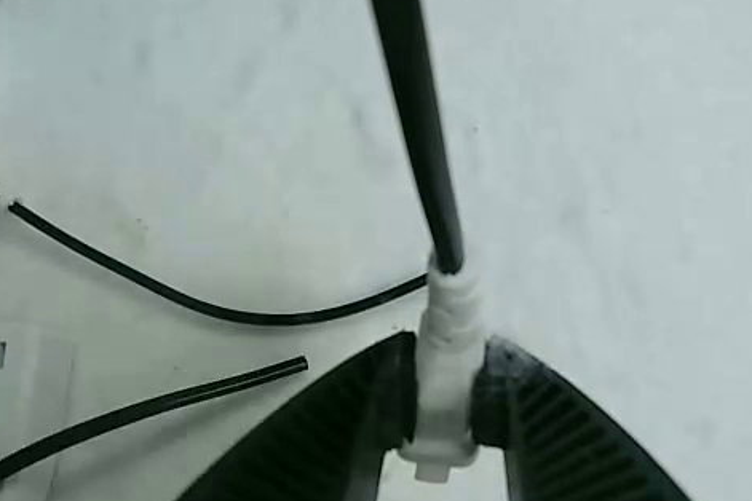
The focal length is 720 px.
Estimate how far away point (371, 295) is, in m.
0.21
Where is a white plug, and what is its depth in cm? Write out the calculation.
Position in the image: (449, 305)
Edges: (417, 365), (476, 373)
Size in pixels = √((476 − 417)² + (373 − 365)²) = 60 px
Physical size ≈ 1.0 cm
Depth = focal length × physical size / size in pixels = 720 × 1.0 / 60 = 12.0 cm
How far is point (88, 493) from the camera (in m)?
0.20
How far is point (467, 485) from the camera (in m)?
0.20
